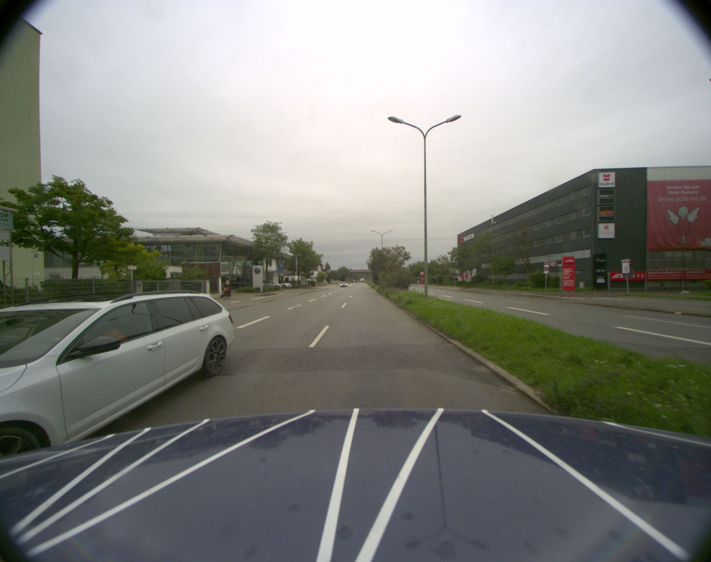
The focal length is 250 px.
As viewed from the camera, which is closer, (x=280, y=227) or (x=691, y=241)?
(x=691, y=241)

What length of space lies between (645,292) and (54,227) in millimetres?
34066

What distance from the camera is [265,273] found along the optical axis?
144ft

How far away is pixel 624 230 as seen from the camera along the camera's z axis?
987 inches

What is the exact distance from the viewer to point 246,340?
7.55 meters

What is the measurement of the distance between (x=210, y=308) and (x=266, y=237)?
109 feet

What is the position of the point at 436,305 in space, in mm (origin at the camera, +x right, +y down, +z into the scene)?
(3436, 950, 10813)

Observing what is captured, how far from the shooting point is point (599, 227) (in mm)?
25169

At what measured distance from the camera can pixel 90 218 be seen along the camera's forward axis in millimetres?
10862

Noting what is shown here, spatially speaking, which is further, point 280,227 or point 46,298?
point 280,227

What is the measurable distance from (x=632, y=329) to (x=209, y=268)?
1090 inches

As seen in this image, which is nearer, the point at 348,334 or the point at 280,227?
the point at 348,334

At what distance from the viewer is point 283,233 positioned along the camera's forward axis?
39650 mm

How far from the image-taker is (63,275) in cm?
2847

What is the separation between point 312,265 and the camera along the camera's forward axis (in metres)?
58.0

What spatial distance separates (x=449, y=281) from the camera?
189 ft

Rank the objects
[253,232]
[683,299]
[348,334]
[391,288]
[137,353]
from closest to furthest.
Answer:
[137,353], [348,334], [683,299], [391,288], [253,232]

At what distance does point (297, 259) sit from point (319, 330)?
158 feet

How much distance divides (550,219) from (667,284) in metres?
12.4

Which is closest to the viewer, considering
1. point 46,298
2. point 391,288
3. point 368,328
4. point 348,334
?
point 348,334

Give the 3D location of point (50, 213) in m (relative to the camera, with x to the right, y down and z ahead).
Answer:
(-15.14, -3.44, 12.31)

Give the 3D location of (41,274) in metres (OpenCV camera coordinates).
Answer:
(-21.94, -0.64, 17.35)

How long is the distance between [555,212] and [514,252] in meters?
7.06
